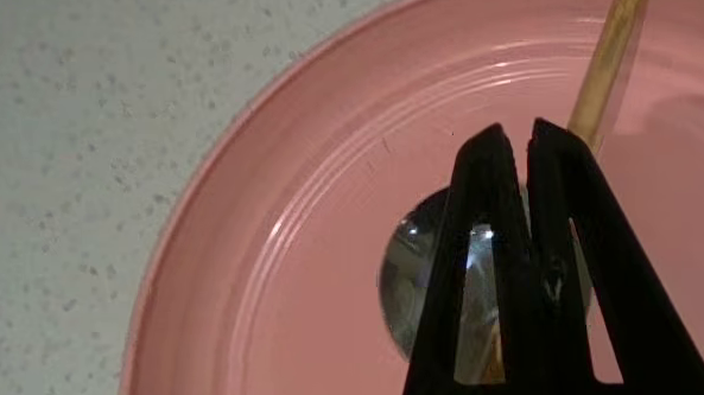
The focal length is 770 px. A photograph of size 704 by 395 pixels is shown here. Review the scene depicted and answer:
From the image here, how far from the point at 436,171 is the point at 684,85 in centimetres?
6.8

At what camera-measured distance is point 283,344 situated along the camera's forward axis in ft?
0.68

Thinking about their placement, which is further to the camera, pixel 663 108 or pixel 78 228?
pixel 78 228

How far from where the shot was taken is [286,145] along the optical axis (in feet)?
0.70

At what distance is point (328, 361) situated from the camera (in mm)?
201

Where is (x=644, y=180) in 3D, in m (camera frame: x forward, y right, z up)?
(0.187, 0.073, 0.004)

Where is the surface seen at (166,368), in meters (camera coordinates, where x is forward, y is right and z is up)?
(0.199, -0.045, -0.042)

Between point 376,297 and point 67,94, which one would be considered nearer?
point 376,297

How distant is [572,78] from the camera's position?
200mm

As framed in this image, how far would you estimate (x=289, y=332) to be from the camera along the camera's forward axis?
207mm

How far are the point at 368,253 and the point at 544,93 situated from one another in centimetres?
6.3

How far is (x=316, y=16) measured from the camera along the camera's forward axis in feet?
0.82

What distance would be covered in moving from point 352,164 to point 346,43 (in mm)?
33

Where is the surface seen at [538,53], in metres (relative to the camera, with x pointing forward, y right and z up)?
(0.203, 0.050, 0.039)

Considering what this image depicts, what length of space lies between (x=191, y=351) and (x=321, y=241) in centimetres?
4.3

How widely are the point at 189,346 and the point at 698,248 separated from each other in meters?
0.13

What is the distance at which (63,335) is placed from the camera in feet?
0.78

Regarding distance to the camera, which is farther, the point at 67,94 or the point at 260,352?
the point at 67,94

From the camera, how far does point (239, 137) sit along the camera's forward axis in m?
0.21

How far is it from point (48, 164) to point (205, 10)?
72mm

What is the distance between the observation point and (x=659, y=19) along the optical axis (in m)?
0.19
